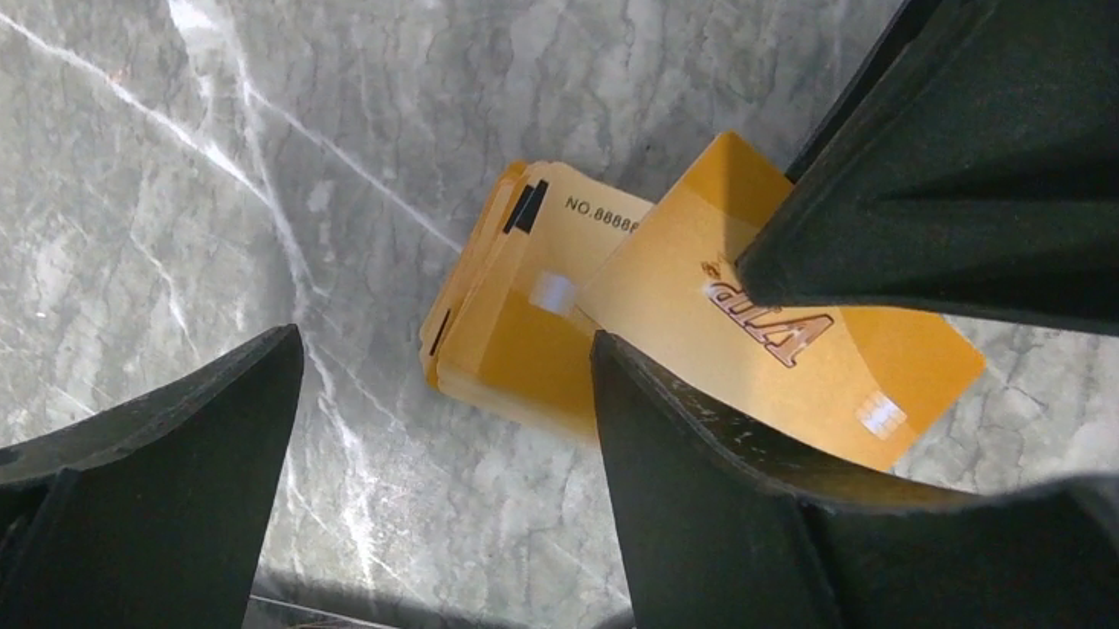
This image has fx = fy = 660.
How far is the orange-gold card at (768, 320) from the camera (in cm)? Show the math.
Actual size ≈ 8.5 cm
Edge pixels: (648, 213), (909, 446)
Apparent size = sqrt((909 - 648)^2 + (446 - 213)^2) = 350 px
Distance = focal length * actual size / apparent size = 660 * 8.5 / 350 = 16.0 cm
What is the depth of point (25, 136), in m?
0.171
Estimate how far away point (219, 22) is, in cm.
16.7
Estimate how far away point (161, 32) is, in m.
0.167
